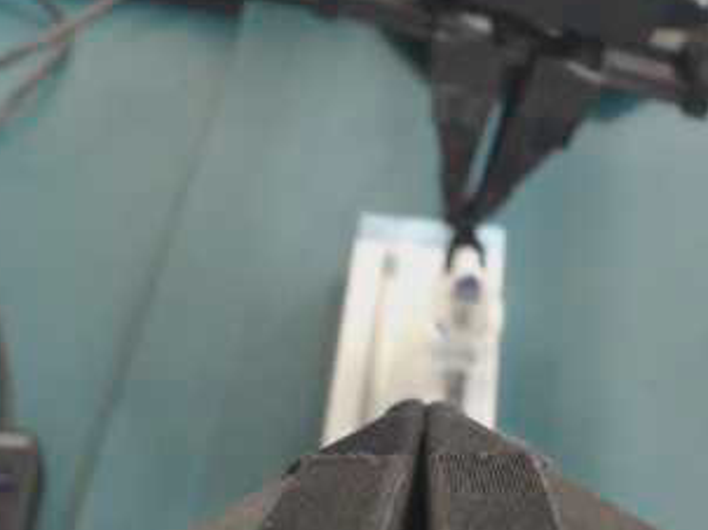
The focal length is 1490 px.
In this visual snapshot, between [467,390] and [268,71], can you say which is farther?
[268,71]

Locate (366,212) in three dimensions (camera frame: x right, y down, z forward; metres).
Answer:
(0.006, -0.023, 0.665)

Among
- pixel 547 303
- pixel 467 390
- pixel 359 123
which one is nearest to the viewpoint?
pixel 467 390

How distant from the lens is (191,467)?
21.71 inches

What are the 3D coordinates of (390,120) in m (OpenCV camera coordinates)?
(0.017, -0.068, 0.717)

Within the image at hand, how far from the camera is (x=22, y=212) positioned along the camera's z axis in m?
0.659

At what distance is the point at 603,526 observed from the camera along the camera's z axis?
0.106 m

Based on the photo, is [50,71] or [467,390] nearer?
[467,390]

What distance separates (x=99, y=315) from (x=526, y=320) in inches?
6.85

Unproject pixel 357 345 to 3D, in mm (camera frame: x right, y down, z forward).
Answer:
(1, 31, 582)

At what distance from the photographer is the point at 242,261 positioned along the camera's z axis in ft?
2.095

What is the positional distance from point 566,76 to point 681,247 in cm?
20.7

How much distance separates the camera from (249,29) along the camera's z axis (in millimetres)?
769

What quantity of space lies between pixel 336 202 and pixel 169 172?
7.8 centimetres

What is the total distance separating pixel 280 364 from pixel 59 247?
11.7 centimetres

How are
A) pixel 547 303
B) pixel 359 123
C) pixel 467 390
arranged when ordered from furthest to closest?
pixel 359 123
pixel 547 303
pixel 467 390

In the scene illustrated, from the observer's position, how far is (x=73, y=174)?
0.682 metres

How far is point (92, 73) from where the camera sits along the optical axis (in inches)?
29.15

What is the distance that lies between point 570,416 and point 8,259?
0.801 ft

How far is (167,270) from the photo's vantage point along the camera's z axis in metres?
0.631

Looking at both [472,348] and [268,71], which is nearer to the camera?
[472,348]

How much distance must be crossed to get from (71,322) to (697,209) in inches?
11.09

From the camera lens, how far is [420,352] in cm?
58.1
